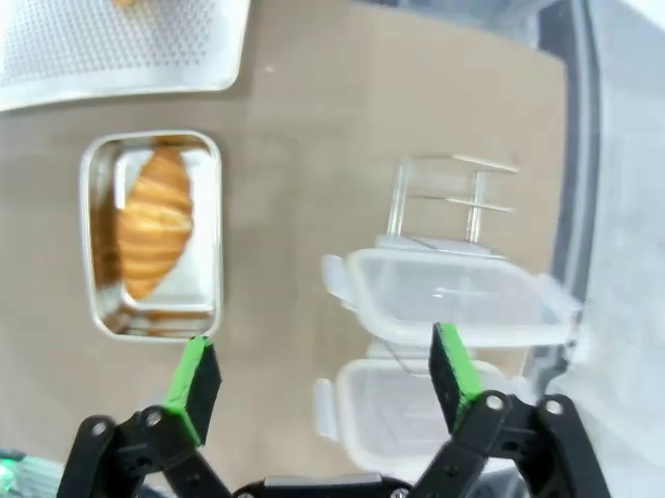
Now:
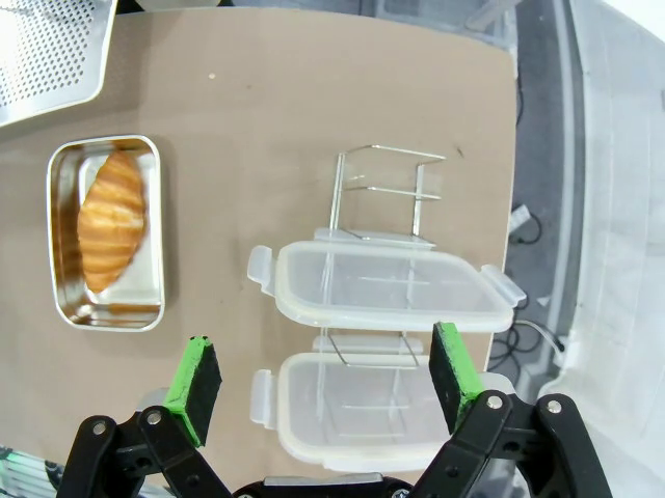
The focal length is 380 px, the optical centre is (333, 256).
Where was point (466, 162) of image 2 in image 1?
[520, 171]
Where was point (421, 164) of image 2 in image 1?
[479, 172]
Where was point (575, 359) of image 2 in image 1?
[583, 354]
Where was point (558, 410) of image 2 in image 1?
on the gripper
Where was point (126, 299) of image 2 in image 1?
[167, 305]
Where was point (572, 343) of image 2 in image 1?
[581, 339]
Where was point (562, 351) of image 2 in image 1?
[571, 346]
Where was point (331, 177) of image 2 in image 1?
[393, 182]
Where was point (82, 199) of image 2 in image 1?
[121, 198]
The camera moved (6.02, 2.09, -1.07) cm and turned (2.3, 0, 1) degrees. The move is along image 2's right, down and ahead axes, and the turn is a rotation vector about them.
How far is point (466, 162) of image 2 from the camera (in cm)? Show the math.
Same point in image 1: (520, 171)
Lens distortion: too large to triangulate
Depth ≈ 40.0 cm
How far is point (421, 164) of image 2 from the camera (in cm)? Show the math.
Same point in image 1: (479, 172)
Lens distortion: too large to triangulate
Depth ≈ 39.3 cm
